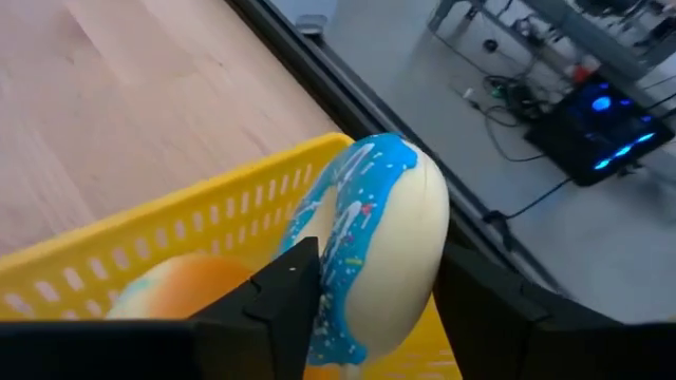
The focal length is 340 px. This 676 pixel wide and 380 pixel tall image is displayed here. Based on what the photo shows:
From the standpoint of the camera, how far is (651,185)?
7.275 feet

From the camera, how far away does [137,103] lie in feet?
0.665

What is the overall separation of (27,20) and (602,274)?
6.638ft

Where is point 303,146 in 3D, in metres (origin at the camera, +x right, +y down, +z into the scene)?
(-0.016, -0.021, 0.153)

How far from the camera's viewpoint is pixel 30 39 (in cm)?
20.0

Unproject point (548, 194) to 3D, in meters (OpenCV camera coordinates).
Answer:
(1.092, 0.012, 1.774)

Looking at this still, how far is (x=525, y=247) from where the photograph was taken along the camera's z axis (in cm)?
149.1

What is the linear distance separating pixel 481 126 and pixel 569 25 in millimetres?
785

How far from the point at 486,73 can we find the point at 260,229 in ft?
8.274

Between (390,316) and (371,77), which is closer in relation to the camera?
(390,316)

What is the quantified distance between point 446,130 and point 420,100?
0.723 ft

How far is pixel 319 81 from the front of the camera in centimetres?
24.9

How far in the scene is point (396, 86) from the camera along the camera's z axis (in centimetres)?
185.1

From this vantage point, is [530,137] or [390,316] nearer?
[390,316]

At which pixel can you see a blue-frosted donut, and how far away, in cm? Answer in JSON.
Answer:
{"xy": [376, 248], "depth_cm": 8.3}

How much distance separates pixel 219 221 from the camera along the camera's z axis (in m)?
0.141

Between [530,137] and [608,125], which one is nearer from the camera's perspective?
[608,125]

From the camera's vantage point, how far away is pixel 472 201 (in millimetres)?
1537
